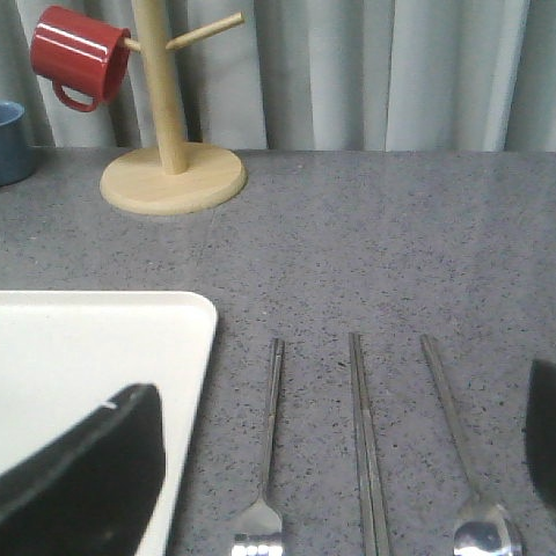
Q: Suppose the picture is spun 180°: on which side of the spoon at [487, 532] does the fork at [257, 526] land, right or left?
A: right
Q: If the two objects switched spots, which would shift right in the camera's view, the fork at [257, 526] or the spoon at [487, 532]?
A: the fork
